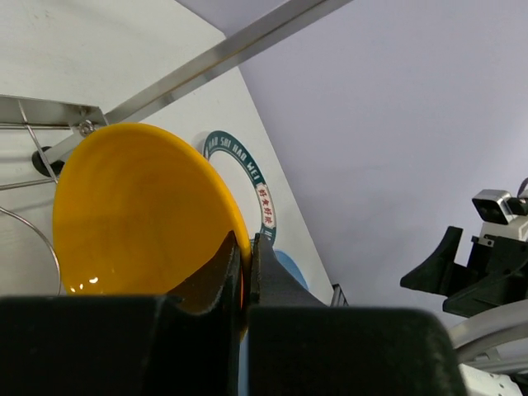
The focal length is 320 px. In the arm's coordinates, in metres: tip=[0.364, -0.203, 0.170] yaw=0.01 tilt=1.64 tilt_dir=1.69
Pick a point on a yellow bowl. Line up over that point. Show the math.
Yellow bowl: pixel (143, 209)
Spot straight below the gripper: (107, 296)
Error right in the image ≈ -0.018 m (measured parallel to the ground, though from here the point appears right of the landing spot)
Error up in the image ≈ 0.038 m
Image right, in the arm's axes = (cos(yaw), sin(yaw)) = (cos(0.01), sin(0.01)) = (1.000, 0.010)
Image up, in the arm's axes = (-sin(yaw), cos(yaw)) = (-0.010, 1.000)
Move = error right * image right + error up * image up = -0.018 * (1.000, 0.010) + 0.038 * (-0.010, 1.000) = (-0.018, 0.038) m
Goal = tip + move = (0.364, -0.203) + (-0.018, 0.038) = (0.346, -0.165) m
Length of the move = sqrt((-0.018)^2 + 0.038^2) = 0.042 m
Lined up already (within 0.02 m)? 0.042 >= 0.02, so no
